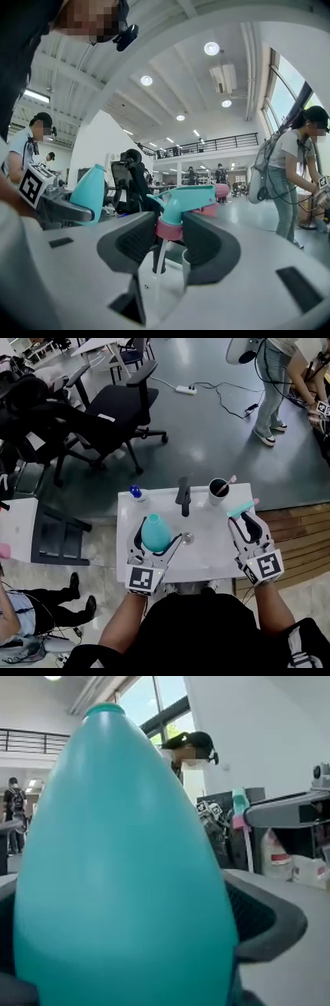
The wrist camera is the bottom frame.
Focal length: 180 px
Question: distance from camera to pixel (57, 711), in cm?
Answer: 443.7 cm

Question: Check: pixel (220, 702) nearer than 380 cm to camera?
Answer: yes

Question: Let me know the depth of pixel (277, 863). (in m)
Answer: 1.618 m

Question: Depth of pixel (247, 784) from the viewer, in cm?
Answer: 234.9 cm

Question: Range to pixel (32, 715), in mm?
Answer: 3899 mm

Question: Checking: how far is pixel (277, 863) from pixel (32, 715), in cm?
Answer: 691.5 cm

